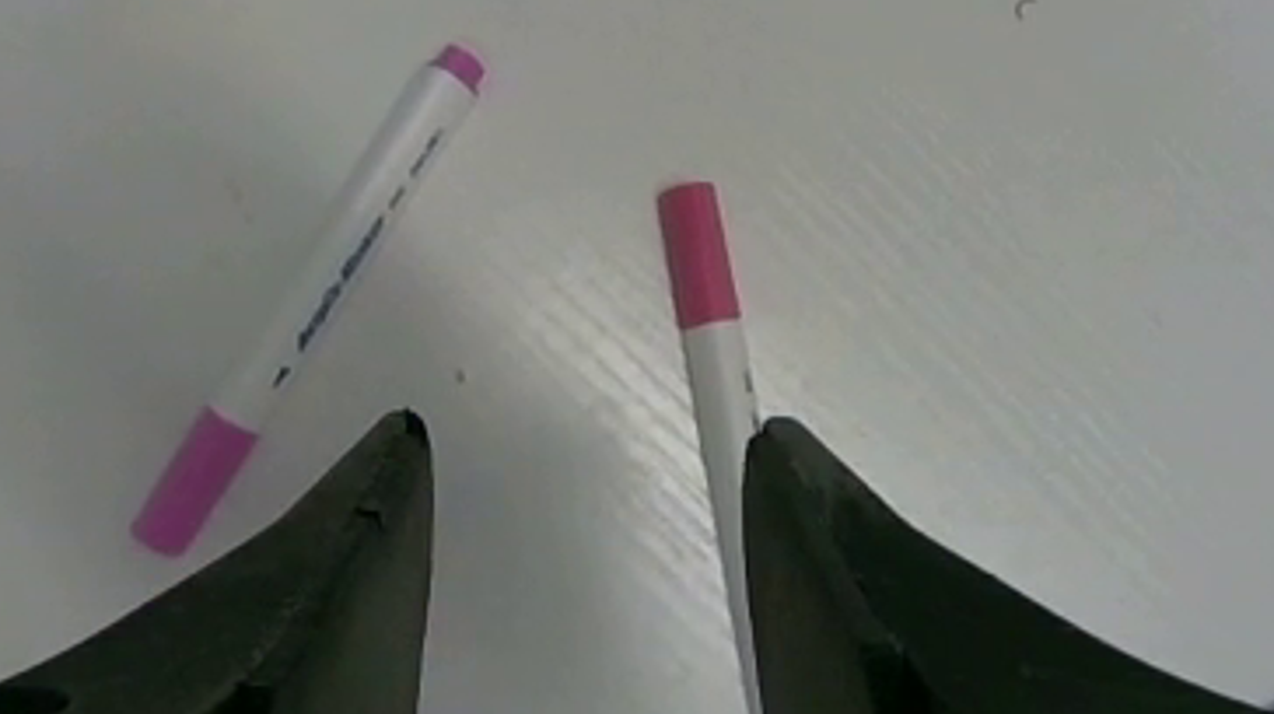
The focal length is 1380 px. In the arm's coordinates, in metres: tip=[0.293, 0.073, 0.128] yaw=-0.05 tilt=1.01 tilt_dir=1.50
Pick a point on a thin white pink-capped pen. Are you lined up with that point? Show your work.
Thin white pink-capped pen: pixel (708, 309)
Spot straight below the gripper: (569, 464)
Offset right in the picture: about 0.028 m
Offset up in the picture: about 0.031 m
Picture right, in the arm's axes = (cos(yaw), sin(yaw)) = (cos(-0.05), sin(-0.05)) = (0.999, -0.050)
Picture up, in the arm's axes = (-sin(yaw), cos(yaw)) = (0.050, 0.999)
Move = offset right * picture right + offset up * picture up = 0.028 * (0.999, -0.050) + 0.031 * (0.050, 0.999) = (0.030, 0.030) m
Target = tip + move = (0.293, 0.073) + (0.030, 0.030) = (0.323, 0.103) m
Distance to move = sqrt(0.030^2 + 0.030^2) = 0.042 m
Lined up (within 0.02 m)? 0.042 >= 0.02, so no
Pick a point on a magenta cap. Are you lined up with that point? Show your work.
Magenta cap: pixel (204, 467)
Spot straight below the gripper: (569, 464)
Offset right in the picture: about -0.075 m
Offset up in the picture: about -0.001 m
Picture right, in the arm's axes = (cos(yaw), sin(yaw)) = (cos(-0.05), sin(-0.05)) = (0.999, -0.050)
Picture up, in the arm's axes = (-sin(yaw), cos(yaw)) = (0.050, 0.999)
Move = offset right * picture right + offset up * picture up = -0.075 * (0.999, -0.050) + (-0.001) * (0.050, 0.999) = (-0.075, 0.003) m
Target = tip + move = (0.293, 0.073) + (-0.075, 0.003) = (0.218, 0.076) m
Distance to move = sqrt((-0.075)^2 + 0.003^2) = 0.075 m
Lined up (within 0.02 m)? 0.075 >= 0.02, so no
